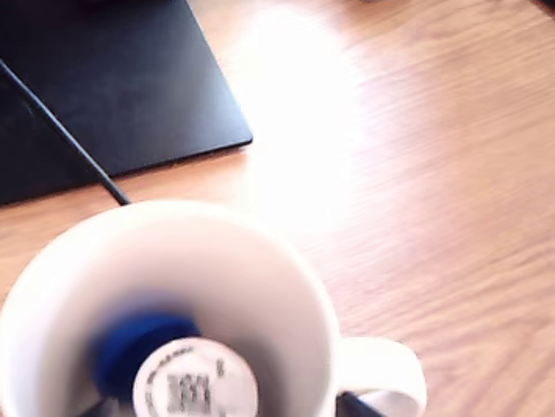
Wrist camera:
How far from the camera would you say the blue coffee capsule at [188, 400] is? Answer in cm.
That's 17.5 centimeters.
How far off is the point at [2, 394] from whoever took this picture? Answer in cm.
15.8 centimeters.
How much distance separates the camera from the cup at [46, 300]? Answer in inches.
7.1 inches, roughly.
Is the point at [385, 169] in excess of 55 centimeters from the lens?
No
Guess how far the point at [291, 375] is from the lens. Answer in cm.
18.6 centimeters.
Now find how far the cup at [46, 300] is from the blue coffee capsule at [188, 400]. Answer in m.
I get 0.046 meters.
